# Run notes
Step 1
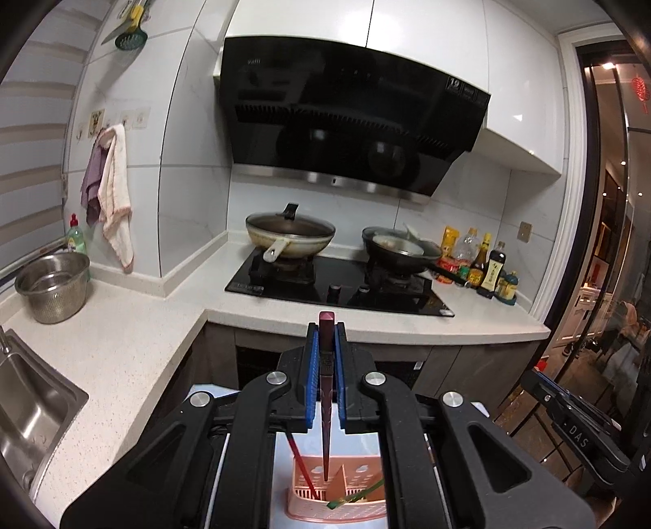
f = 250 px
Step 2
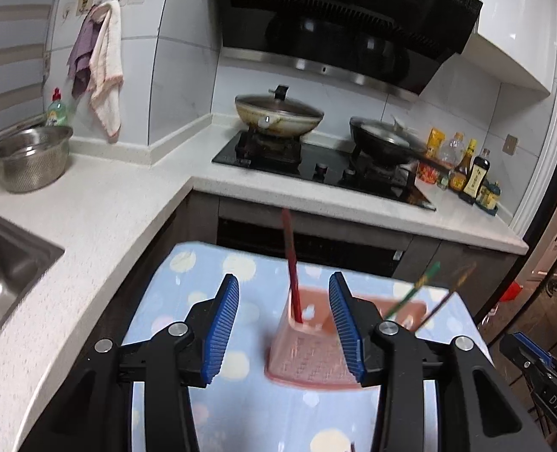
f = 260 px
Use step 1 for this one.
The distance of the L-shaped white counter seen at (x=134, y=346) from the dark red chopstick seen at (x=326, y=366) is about 507 millimetres.
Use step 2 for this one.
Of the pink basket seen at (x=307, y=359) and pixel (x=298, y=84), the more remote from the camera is pixel (x=298, y=84).
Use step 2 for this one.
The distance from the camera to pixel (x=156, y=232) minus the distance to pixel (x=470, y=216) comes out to -348 millimetres.
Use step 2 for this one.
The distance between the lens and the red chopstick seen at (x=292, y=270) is 274 millimetres.
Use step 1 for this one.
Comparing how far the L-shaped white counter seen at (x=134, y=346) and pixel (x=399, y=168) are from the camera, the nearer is the L-shaped white counter seen at (x=134, y=346).
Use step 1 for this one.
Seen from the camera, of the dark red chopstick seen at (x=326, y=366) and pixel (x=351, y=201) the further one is pixel (x=351, y=201).
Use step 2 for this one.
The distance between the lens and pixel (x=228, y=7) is 709 millimetres.
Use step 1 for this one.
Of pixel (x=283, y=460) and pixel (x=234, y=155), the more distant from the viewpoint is pixel (x=234, y=155).
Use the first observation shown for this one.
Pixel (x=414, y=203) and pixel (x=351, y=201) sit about 309 millimetres from each other.
